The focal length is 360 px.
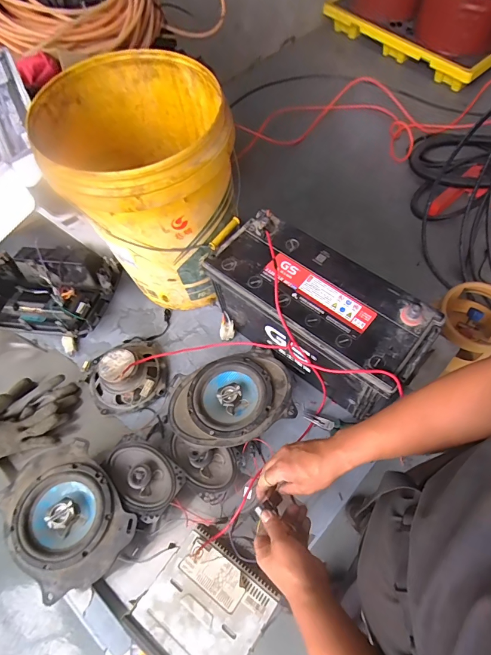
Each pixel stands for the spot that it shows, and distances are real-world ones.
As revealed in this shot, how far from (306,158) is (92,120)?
116.8 centimetres

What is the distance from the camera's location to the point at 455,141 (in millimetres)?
1363

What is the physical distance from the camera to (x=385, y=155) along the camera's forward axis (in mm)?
1506

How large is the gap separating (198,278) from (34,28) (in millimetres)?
776

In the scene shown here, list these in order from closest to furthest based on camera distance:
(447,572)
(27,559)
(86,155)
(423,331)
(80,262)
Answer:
(447,572), (423,331), (27,559), (86,155), (80,262)

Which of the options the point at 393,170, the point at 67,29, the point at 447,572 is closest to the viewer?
the point at 447,572

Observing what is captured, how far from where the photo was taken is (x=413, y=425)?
17.06 inches

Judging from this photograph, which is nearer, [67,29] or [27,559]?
[27,559]

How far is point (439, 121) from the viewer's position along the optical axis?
4.527ft

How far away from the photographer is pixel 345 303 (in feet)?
1.880

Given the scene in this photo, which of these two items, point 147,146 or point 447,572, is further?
point 147,146

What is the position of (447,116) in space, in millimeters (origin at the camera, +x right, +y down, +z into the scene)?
(764, -778, 1357)

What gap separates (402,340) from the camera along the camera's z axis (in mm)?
522

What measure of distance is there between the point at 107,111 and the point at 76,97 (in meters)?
0.055

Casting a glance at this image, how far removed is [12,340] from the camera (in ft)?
2.905

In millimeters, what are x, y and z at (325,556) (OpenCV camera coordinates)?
(268, 766, 1097)

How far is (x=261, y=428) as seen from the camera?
25.18 inches

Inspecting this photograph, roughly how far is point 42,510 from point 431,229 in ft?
5.021

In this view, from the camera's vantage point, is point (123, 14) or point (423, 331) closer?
point (423, 331)

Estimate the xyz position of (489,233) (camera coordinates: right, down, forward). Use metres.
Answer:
(0.920, -0.342, 1.290)

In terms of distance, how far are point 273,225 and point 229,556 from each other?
0.561m

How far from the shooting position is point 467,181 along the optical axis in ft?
4.239

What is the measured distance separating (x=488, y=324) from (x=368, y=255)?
2.512ft
